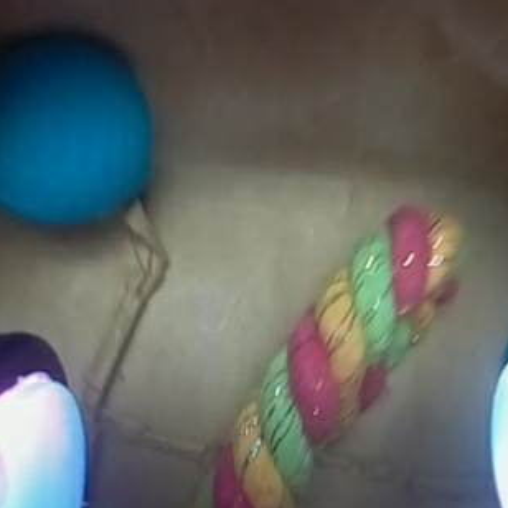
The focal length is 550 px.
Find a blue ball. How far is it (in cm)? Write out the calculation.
Pixel: (53, 121)
Edges: (54, 32), (54, 223)
Span in the image = 223 - 32 = 191 px
Real span ~ 4.0 cm
Depth = focal length * real span / span in the image = 550 * 4.0 / 191 = 11.5 cm
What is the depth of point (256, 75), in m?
0.127
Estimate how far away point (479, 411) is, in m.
0.134
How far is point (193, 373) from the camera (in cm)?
13.0
